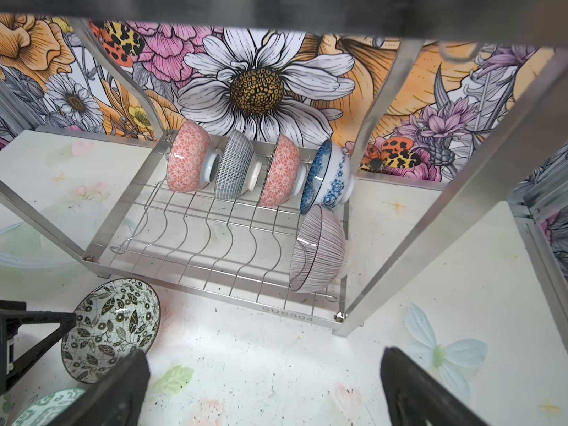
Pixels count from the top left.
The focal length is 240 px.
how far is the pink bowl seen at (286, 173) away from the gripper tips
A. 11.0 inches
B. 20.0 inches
A. 11.0 inches
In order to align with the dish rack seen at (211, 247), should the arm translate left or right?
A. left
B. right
A. left
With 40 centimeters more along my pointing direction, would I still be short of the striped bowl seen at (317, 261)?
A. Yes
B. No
B. No
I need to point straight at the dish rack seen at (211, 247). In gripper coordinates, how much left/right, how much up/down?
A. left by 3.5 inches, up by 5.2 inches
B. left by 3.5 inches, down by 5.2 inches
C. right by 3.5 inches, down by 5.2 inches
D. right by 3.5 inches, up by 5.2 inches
B. left by 3.5 inches, down by 5.2 inches
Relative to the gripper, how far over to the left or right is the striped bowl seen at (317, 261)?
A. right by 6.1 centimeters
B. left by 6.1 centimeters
A. right by 6.1 centimeters
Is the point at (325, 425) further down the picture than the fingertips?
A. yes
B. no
A. yes
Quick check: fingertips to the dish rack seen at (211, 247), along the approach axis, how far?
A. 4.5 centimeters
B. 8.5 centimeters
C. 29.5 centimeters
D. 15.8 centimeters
C. 29.5 centimeters
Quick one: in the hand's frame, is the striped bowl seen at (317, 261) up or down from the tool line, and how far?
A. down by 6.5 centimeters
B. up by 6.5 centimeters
A. down by 6.5 centimeters
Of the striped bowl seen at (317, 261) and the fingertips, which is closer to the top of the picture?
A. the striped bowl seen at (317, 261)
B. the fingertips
A. the striped bowl seen at (317, 261)
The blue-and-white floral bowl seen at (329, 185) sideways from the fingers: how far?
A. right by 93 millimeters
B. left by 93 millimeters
A. right by 93 millimeters
